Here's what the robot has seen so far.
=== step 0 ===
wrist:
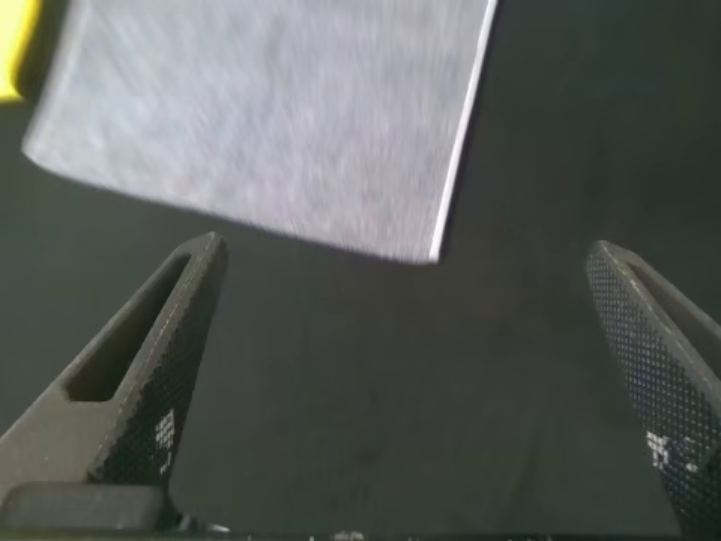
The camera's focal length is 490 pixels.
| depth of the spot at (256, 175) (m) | 0.364 |
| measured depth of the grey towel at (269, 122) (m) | 0.367 |
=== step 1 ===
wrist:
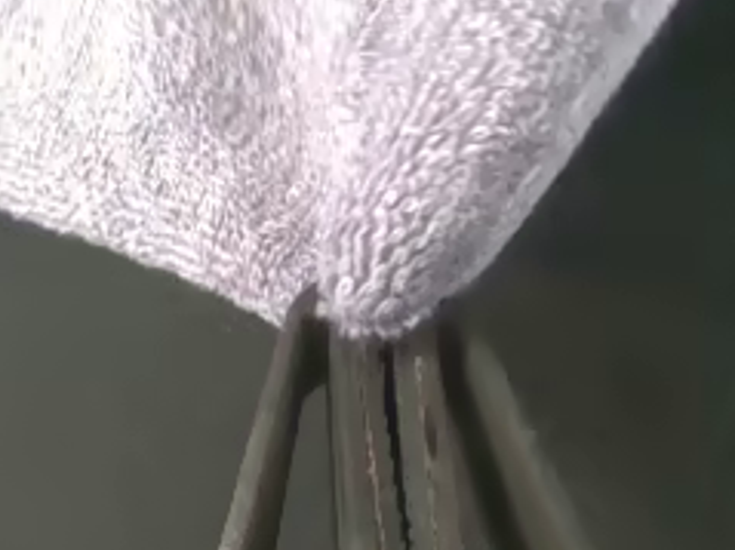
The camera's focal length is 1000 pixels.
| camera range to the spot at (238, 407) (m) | 0.229 |
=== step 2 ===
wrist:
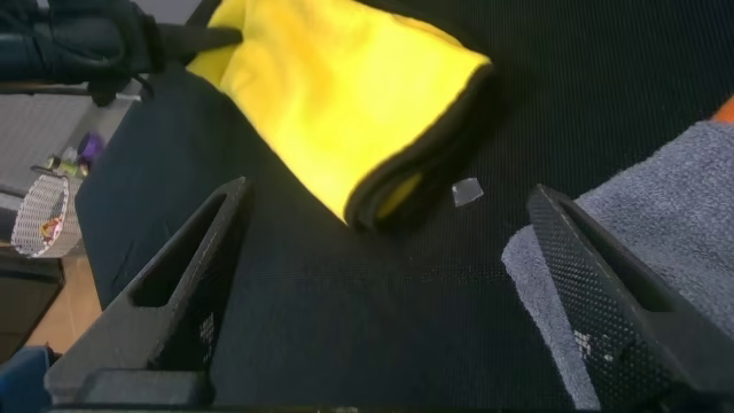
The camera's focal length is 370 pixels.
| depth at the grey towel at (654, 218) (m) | 0.130 |
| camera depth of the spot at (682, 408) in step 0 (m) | 0.085 |
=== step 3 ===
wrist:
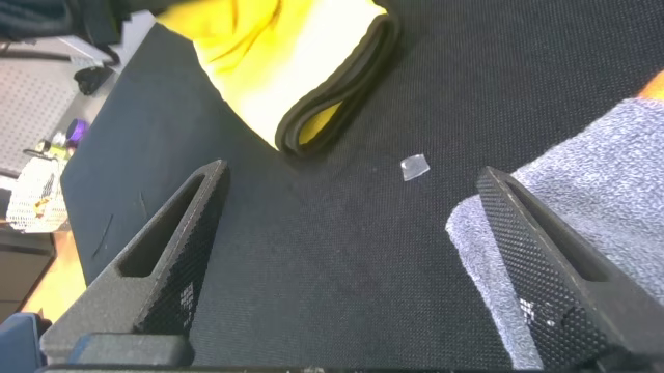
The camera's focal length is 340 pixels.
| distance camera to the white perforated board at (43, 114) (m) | 2.013 |
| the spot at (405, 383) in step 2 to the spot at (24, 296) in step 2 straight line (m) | 2.440 |
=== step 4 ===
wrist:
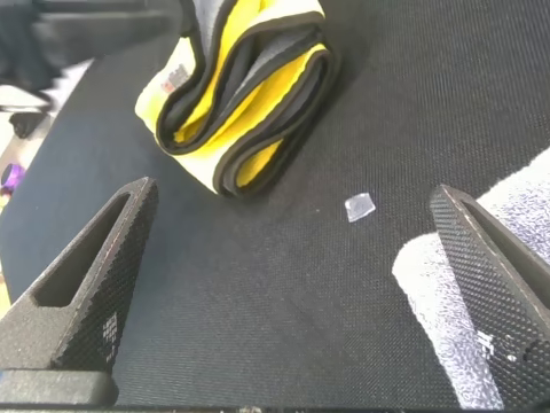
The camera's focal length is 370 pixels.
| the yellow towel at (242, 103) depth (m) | 0.239 |
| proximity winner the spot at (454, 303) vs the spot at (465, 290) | spot at (465, 290) |
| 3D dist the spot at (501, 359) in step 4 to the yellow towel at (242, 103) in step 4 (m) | 0.196 |
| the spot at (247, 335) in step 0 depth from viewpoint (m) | 0.358 |
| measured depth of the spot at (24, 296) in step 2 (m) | 1.868 |
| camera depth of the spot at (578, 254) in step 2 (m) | 0.093 |
